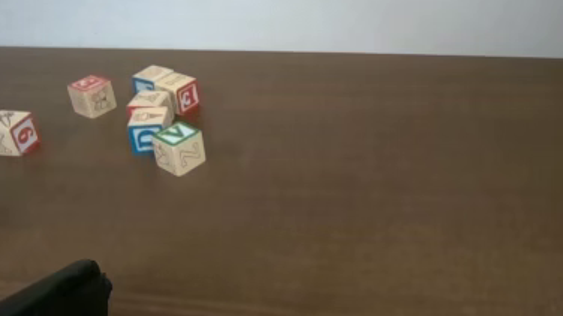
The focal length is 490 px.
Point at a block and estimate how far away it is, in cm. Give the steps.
Position in the image: (6, 132)
Endpoints: (8, 111), (8, 155)
Size in the image = 155 - 111 = 44 px
Actual size ≈ 3.9 cm
Depth = focal length × actual size / size in the image = 490 × 3.9 / 44 = 43.4 cm
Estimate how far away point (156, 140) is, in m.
0.40
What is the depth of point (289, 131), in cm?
47.0
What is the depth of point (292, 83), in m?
0.56
